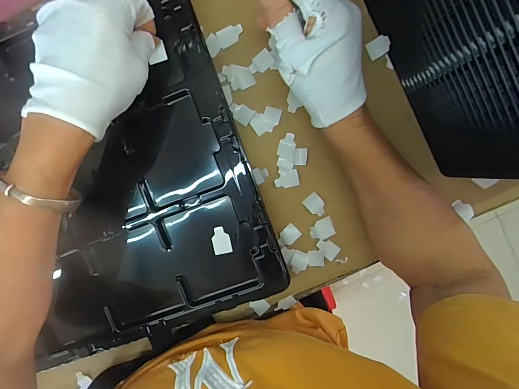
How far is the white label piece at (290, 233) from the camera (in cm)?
35.5
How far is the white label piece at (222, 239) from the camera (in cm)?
32.1
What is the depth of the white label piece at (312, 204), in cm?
34.7
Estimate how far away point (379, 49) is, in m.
0.311
